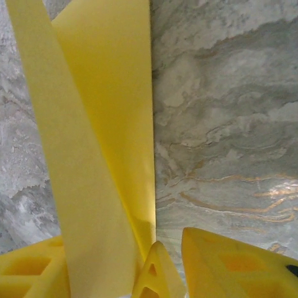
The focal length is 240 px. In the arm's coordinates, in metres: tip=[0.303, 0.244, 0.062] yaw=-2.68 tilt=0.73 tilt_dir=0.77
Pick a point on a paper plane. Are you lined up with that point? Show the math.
Paper plane: at (100, 124)
Where the gripper would land if lowered vertically: (194, 177)
Gap right in the image ≈ -0.049 m
Gap up in the image ≈ 0.019 m
Image right, in the arm's axes = (cos(yaw), sin(yaw)) = (cos(-2.68), sin(-2.68)) = (-0.895, -0.445)
Image up, in the arm's axes = (-sin(yaw), cos(yaw)) = (0.445, -0.895)
Move = gap right × image right + gap up × image up = -0.049 × (-0.895, -0.445) + 0.019 × (0.445, -0.895) = (0.052, 0.005) m
Target = tip + move = (0.303, 0.244) + (0.052, 0.005) = (0.355, 0.249) m
Distance to move = √(0.052² + 0.005²) = 0.052 m
Lined up (within 0.02 m)? 0.052 ≥ 0.02, so no
